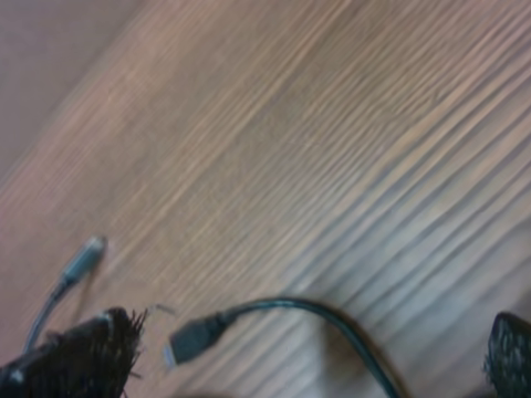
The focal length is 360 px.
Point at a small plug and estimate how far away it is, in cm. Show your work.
Location: (196, 336)
Edge pixels: (185, 324), (204, 350)
Size in the image = √((204 - 185)² + (350 - 324)²) = 32 px
True size ≈ 1.8 cm
Depth = focal length · true size / size in the image = 360 · 1.8 / 32 = 20.2 cm
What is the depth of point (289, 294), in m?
0.176
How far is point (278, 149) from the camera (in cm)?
20.0
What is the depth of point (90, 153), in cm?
27.0
